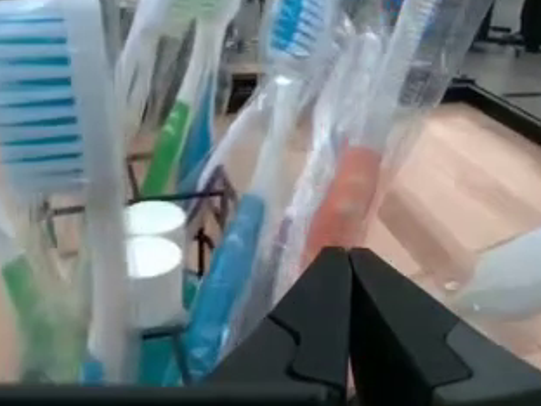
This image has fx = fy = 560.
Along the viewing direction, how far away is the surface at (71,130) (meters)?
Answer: The depth is 0.078 meters.
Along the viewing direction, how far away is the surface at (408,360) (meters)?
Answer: The depth is 0.066 meters.
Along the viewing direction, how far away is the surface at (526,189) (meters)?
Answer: The depth is 0.465 meters.
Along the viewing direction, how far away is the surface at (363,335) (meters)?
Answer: The depth is 0.087 meters.
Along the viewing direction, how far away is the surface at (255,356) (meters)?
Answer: The depth is 0.065 meters.
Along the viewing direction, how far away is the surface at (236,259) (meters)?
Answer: The depth is 0.138 meters.
